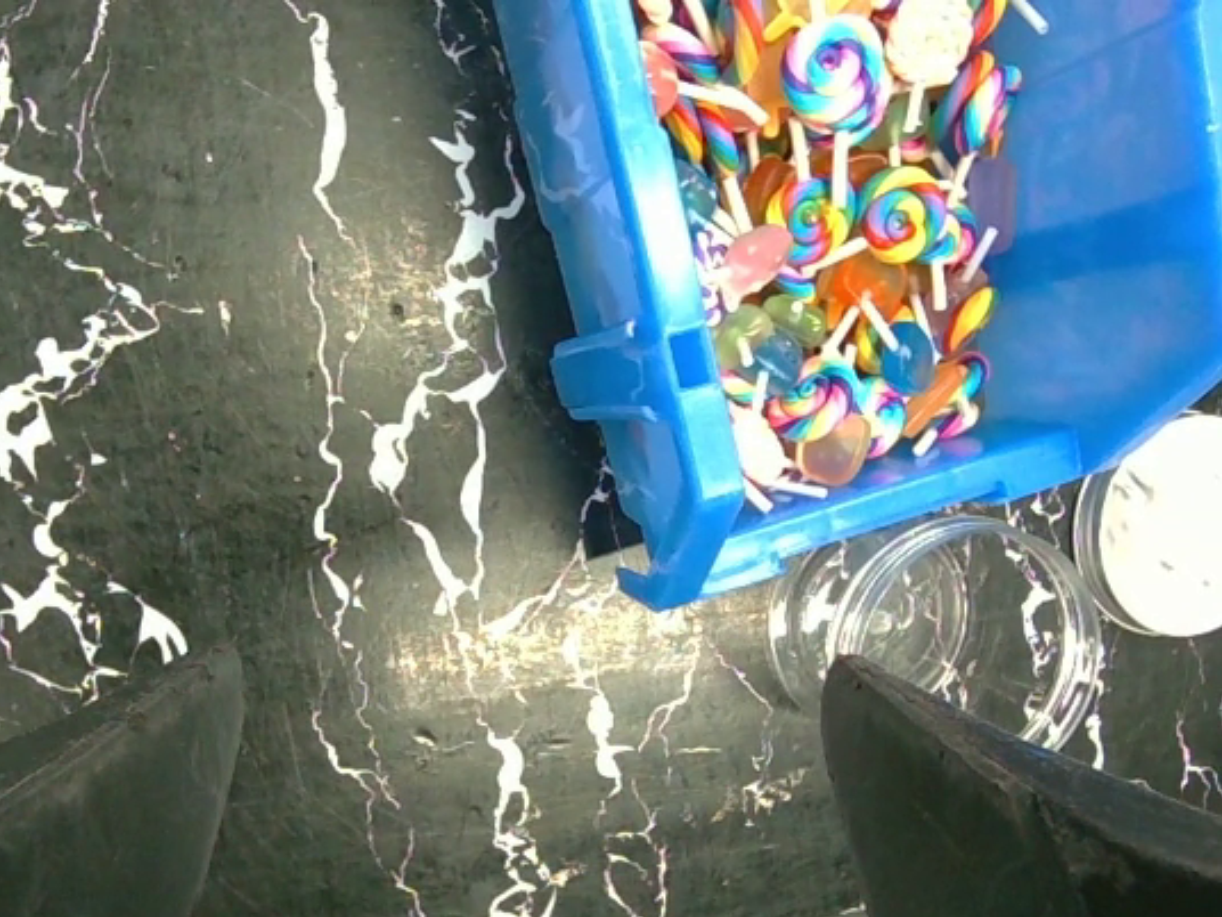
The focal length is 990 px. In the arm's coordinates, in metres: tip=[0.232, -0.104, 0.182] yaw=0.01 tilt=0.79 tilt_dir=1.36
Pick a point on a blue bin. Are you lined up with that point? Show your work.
Blue bin: pixel (1113, 195)
Going straight down, the gripper lands at: (419, 556)
Error right in the image: about 0.172 m
Error up in the image: about 0.101 m
Image right, in the arm's axes = (cos(yaw), sin(yaw)) = (cos(0.01), sin(0.01)) = (1.000, 0.010)
Image up, in the arm's axes = (-sin(yaw), cos(yaw)) = (-0.010, 1.000)
Move = error right * image right + error up * image up = 0.172 * (1.000, 0.010) + 0.101 * (-0.010, 1.000) = (0.171, 0.103) m
New position = tip + move = (0.232, -0.104) + (0.171, 0.103) = (0.403, -0.001) m
Length of the move = sqrt(0.171^2 + 0.103^2) = 0.200 m
Lined up (within 0.02 m)? 0.200 >= 0.02, so no
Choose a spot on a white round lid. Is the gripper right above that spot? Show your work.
White round lid: pixel (1188, 537)
Going straight down, the gripper lands at: (419, 556)
Error right in the image: about 0.280 m
Error up in the image: about 0.003 m
Image right, in the arm's axes = (cos(yaw), sin(yaw)) = (cos(0.01), sin(0.01)) = (1.000, 0.010)
Image up, in the arm's axes = (-sin(yaw), cos(yaw)) = (-0.010, 1.000)
Move = error right * image right + error up * image up = 0.280 * (1.000, 0.010) + 0.003 * (-0.010, 1.000) = (0.280, 0.006) m
New position = tip + move = (0.232, -0.104) + (0.280, 0.006) = (0.512, -0.098) m
Length of the move = sqrt(0.280^2 + 0.006^2) = 0.280 m
Lined up (within 0.02 m)? 0.280 >= 0.02, so no
